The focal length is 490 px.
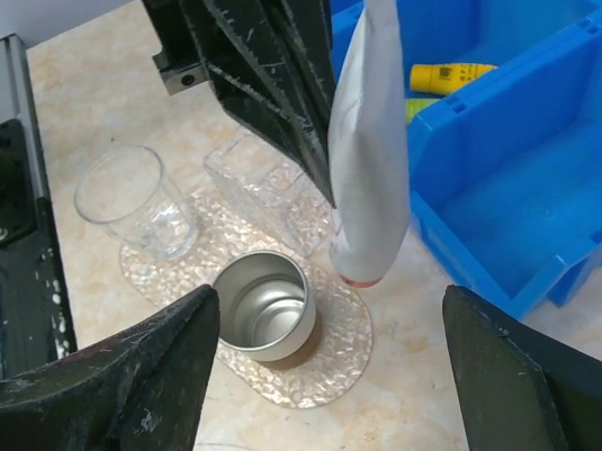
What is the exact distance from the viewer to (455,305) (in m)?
0.133

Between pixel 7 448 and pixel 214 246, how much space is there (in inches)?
17.44

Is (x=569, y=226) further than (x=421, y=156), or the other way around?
(x=569, y=226)

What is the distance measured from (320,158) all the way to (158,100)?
0.515 metres

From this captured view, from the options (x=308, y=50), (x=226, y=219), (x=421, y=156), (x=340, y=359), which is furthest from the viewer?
(x=226, y=219)

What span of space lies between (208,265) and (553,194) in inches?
13.14

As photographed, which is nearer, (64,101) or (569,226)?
(569,226)

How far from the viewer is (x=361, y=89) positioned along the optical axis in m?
0.124

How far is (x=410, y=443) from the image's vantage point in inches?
14.11

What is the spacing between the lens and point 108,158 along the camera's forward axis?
0.463 m

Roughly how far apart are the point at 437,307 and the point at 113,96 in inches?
19.84

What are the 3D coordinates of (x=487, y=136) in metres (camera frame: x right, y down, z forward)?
(0.160, -0.076, 0.402)

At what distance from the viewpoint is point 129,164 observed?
1.552 feet

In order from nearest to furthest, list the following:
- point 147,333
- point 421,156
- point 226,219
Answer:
point 147,333 → point 421,156 → point 226,219

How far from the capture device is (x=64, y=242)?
549mm

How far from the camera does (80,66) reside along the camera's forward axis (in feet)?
2.342

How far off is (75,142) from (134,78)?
116 mm

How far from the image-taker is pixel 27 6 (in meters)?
0.780

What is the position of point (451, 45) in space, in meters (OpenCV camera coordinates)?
(0.168, -0.200, 0.526)

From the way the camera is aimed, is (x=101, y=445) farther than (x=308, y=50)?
No

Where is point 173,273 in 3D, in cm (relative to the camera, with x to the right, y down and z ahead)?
(-12.3, 4.8, 49.1)

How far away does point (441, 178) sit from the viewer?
0.415 m

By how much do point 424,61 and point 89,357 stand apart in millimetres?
509
